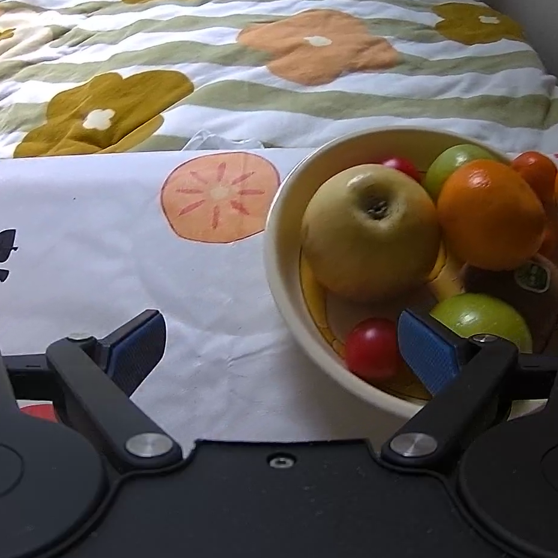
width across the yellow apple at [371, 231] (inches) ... 2.8
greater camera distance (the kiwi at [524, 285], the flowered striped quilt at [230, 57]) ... flowered striped quilt
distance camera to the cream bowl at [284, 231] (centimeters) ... 23.9
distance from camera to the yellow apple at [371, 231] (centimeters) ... 20.2
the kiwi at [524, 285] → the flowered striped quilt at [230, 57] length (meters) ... 0.647
